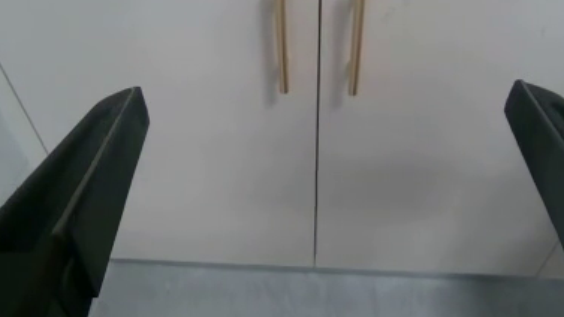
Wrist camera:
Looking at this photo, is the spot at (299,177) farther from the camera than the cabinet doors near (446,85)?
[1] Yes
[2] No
1
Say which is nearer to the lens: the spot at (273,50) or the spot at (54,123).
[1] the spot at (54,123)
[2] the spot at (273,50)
2
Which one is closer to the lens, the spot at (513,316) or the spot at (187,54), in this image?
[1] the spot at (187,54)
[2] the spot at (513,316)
1
